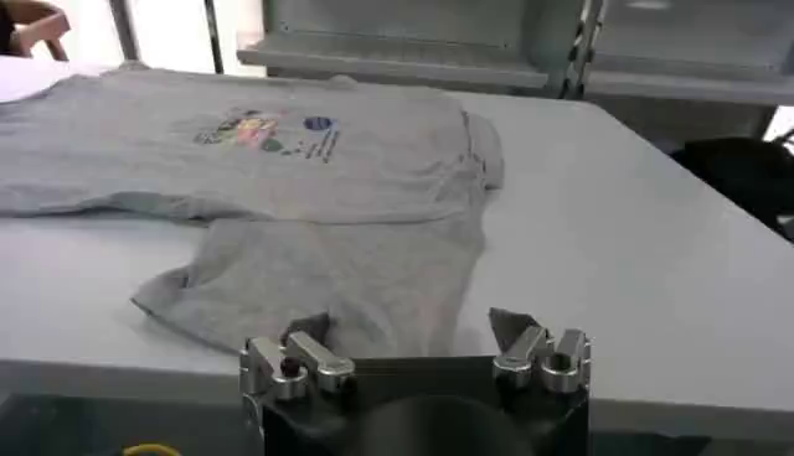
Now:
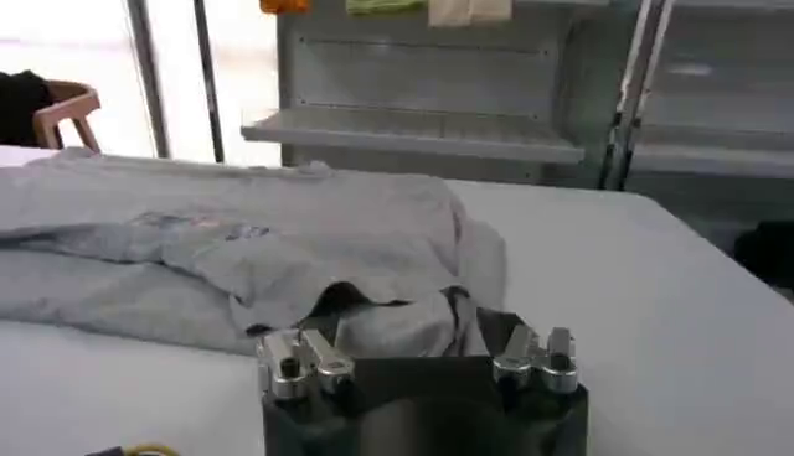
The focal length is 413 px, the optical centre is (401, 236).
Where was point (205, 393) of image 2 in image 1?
[346, 191]
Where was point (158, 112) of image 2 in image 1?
[129, 36]
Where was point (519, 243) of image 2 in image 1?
[505, 130]
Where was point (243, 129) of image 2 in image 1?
[239, 53]
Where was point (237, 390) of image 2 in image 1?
[363, 190]
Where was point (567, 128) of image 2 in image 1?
[533, 57]
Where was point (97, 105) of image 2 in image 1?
[67, 27]
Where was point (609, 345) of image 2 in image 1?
[564, 176]
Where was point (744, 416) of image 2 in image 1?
[631, 200]
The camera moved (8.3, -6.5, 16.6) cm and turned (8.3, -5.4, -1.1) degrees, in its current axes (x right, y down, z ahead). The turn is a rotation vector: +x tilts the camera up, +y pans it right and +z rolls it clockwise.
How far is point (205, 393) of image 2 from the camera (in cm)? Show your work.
In image 1: (346, 191)
Lens distortion: small
With the camera's turn undone = (346, 191) rotated by (-8.3, 5.4, 1.1) degrees = (386, 251)
Disparity in x = 386 - 205 = 181 px
Pixels from centre = 386 - 401 = -15 px
Depth = (focal length * move right - pixels from centre * move ahead) / disparity = (413 * 8.3 - (-15) * 16.6) / 181 = (3427.9 - (-249)) / 181 = 3676.9 / 181 = 20.3 cm
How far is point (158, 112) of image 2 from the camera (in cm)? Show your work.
In image 1: (129, 36)
Lens distortion: small
With the camera's turn undone = (129, 36) rotated by (-8.3, 5.4, 1.1) degrees = (197, 110)
Disparity in x = 197 - 158 = 39 px
Pixels from centre = 197 - 401 = -204 px
Depth = (focal length * move right - pixels from centre * move ahead) / disparity = (413 * 8.3 - (-204) * 16.6) / 39 = (3427.9 - (-3386.4)) / 39 = 6814.3 / 39 = 174.7 cm
